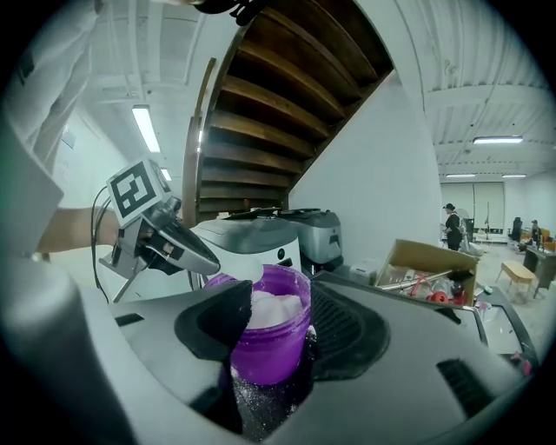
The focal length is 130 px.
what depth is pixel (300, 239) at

Estimated at 109.5 centimeters.

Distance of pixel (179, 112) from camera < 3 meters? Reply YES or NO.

YES.

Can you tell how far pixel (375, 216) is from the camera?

It's about 106.1 centimeters away.

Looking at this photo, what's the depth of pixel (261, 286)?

26.2 centimeters from the camera.

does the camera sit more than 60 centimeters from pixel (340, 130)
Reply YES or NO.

YES.

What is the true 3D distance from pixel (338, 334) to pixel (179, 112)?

About 249.8 centimeters apart.

